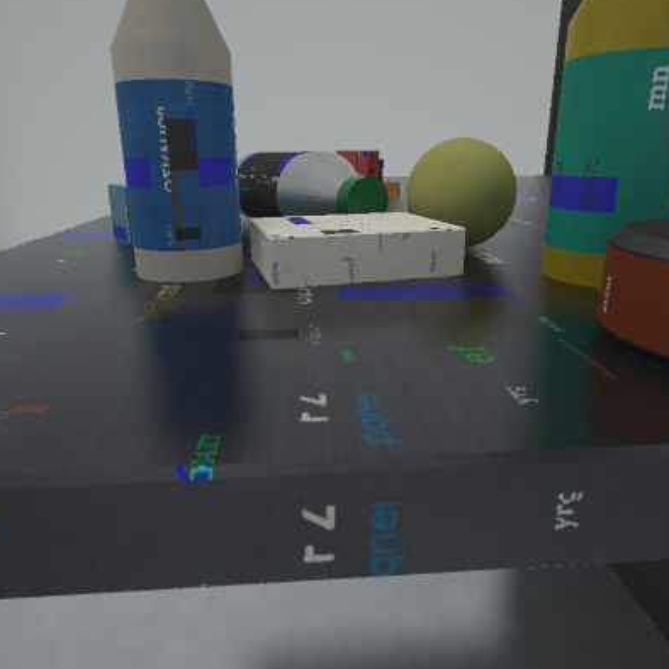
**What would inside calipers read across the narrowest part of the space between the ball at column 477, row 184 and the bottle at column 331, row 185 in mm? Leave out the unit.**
12

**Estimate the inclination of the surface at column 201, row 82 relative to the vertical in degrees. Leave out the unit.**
1

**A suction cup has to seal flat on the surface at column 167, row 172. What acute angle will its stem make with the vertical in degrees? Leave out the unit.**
90

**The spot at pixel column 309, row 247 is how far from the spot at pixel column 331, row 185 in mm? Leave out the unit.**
113

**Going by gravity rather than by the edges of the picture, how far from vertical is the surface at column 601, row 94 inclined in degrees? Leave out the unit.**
0

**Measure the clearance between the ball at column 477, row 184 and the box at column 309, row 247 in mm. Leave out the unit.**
6

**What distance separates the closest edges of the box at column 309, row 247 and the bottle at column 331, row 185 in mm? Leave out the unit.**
7

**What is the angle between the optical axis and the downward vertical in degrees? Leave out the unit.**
71

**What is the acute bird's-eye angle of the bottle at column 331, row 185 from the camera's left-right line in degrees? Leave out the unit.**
61

